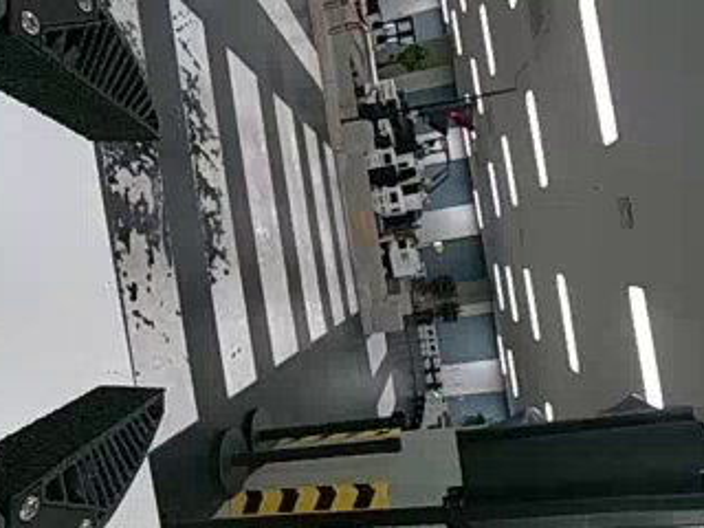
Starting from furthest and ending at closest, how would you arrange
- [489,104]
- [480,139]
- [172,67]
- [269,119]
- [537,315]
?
1. [480,139]
2. [489,104]
3. [537,315]
4. [269,119]
5. [172,67]

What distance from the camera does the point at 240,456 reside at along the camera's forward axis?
2.374 metres

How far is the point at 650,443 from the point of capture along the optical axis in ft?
4.700

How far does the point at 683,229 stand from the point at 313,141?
12.057 ft

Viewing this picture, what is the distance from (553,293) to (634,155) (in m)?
3.474

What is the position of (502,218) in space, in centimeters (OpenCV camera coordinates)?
(305.4, -92.0, 980.8)

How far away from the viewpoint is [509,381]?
1292.3 cm

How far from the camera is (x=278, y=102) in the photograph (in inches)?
170.64

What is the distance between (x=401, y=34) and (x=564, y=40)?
35.576 ft

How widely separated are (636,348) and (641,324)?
12.99 inches

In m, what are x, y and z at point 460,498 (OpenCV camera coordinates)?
(0.339, 0.733, 1.500)

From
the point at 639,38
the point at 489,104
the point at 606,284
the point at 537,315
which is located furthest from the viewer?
the point at 489,104

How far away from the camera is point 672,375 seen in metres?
3.441

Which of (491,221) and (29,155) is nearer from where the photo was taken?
(29,155)

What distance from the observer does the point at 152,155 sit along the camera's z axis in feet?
7.159

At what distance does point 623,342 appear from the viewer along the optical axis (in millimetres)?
4287

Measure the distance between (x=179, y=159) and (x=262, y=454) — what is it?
154.3cm

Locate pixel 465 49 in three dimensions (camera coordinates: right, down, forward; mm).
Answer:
(2642, -5031, 11207)

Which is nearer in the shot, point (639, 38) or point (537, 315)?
point (639, 38)

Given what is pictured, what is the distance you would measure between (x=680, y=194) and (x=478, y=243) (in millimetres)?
11703

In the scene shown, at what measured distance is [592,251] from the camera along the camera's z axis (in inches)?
186.10

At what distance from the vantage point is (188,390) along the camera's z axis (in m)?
2.160

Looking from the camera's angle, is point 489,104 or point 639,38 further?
point 489,104
